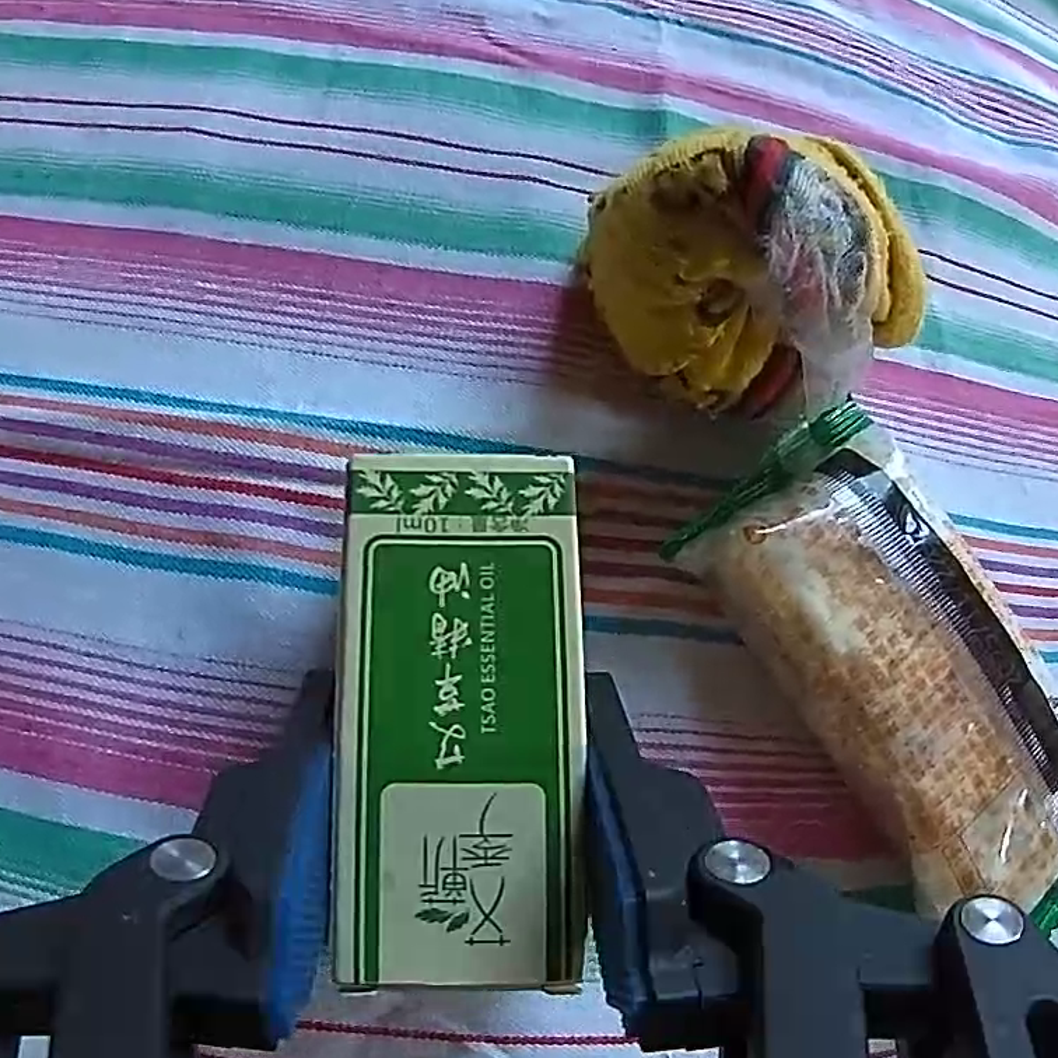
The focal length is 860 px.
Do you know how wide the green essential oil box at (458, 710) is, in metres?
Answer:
0.031 m wide.
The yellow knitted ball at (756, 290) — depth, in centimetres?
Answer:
13.1 cm from the camera.
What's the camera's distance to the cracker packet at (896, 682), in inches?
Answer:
About 4.8 in.
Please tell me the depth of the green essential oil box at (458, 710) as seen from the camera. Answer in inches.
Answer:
Its depth is about 4.1 in.
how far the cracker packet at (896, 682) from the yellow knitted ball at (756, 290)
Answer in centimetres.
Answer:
About 6.8 cm.
